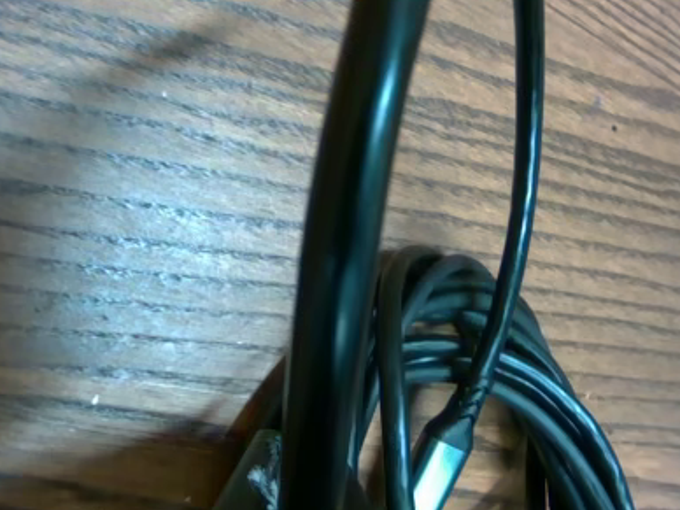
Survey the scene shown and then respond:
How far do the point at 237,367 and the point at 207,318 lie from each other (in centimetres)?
1.2

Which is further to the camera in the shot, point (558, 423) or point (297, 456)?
point (558, 423)

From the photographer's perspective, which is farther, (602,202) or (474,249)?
(602,202)

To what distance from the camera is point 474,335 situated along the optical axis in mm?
135

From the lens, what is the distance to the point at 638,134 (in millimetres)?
190

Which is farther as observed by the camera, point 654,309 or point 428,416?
point 654,309

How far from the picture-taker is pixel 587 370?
16.8cm

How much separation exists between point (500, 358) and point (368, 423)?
37mm

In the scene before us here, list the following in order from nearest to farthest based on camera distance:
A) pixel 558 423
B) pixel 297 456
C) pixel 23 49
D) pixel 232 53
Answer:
1. pixel 297 456
2. pixel 23 49
3. pixel 232 53
4. pixel 558 423

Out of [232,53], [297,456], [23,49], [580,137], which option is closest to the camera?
[297,456]

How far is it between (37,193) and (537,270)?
125 mm

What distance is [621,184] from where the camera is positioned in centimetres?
18.3

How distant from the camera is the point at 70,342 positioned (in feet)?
0.316

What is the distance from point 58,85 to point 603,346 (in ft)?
0.522

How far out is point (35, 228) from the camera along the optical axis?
0.311 ft

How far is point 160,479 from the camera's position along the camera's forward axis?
103 millimetres

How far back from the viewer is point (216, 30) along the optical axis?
11.5 cm

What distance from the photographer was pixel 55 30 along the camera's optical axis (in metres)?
0.099

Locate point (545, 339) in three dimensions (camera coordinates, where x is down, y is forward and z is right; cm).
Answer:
(2.3, 16.0, 5.6)

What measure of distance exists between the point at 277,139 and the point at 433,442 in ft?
0.243

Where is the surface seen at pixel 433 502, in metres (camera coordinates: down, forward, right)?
(0.053, 0.123, 0.020)

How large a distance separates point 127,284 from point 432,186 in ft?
0.252

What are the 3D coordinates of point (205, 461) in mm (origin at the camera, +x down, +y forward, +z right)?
(40, 108, -26)
